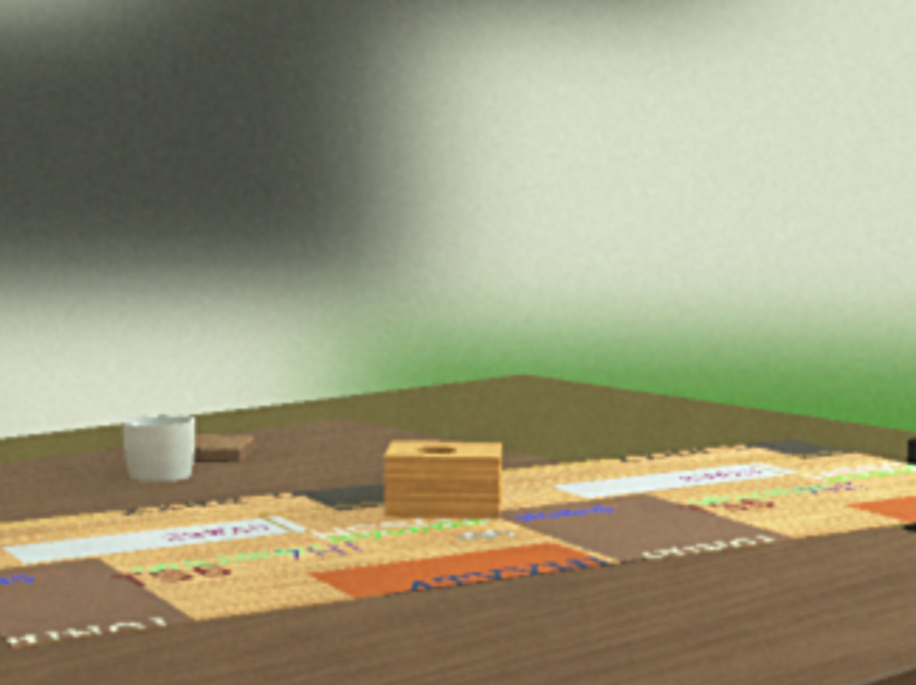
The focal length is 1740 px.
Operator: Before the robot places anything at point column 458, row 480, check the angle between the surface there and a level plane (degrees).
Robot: 90
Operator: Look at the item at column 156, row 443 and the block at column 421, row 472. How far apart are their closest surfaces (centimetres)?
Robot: 14.0
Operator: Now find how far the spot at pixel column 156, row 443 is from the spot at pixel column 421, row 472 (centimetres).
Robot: 18.7
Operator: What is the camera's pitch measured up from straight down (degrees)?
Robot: 83
